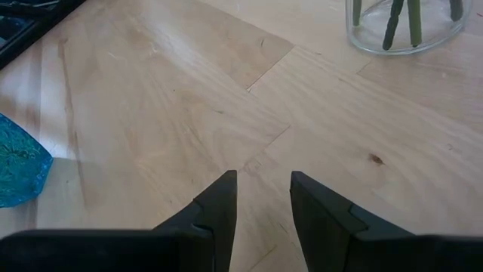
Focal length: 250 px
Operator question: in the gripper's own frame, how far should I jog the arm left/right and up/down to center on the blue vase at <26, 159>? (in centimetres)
19.0 centimetres left, 3.1 centimetres down.
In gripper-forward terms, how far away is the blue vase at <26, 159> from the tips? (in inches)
About 3.4 inches.
